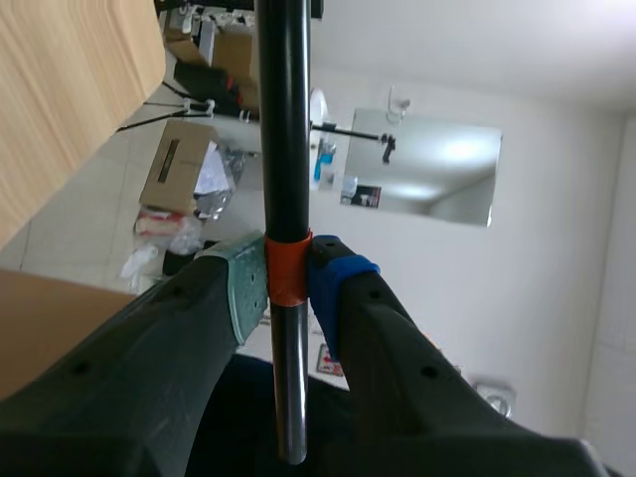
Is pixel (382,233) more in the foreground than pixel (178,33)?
No.
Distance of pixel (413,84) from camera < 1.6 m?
No.
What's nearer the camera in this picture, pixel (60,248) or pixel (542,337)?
Pixel (60,248).
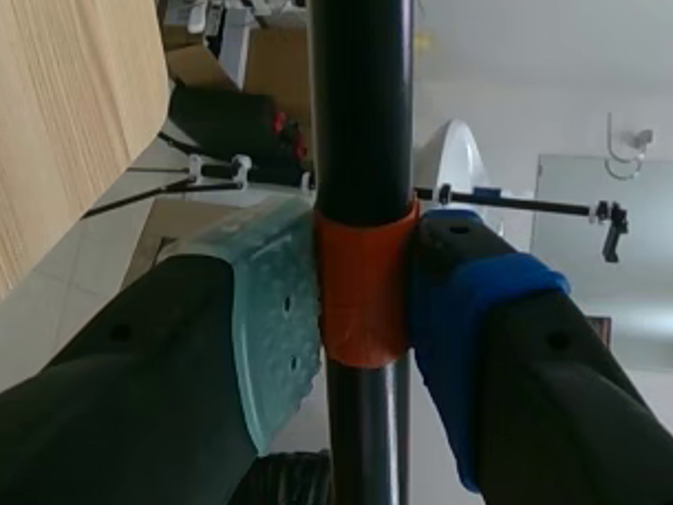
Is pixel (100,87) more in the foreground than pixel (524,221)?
Yes.
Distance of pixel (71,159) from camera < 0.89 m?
Yes.
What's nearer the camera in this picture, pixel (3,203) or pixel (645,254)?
Pixel (3,203).
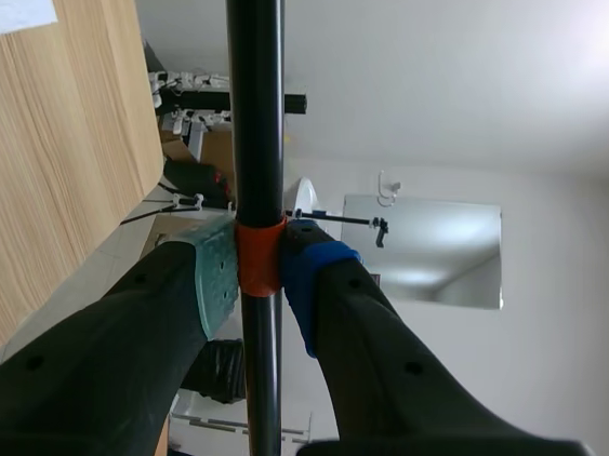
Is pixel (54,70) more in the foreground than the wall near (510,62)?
Yes.
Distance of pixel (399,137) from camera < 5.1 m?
Yes.
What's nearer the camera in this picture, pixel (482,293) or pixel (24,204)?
Pixel (24,204).
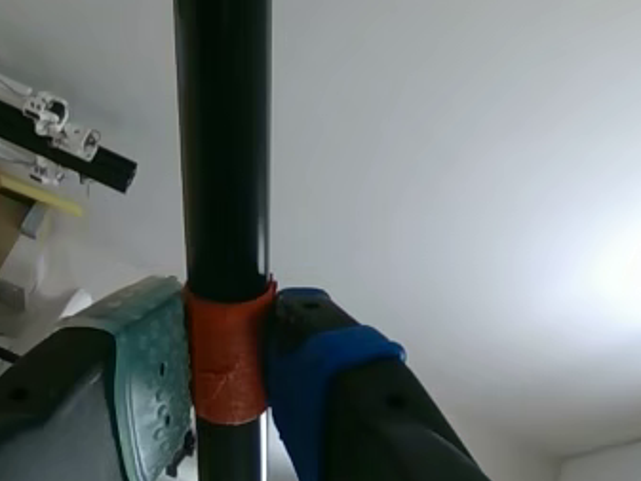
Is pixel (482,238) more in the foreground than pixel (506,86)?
No.
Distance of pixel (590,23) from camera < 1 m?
No.
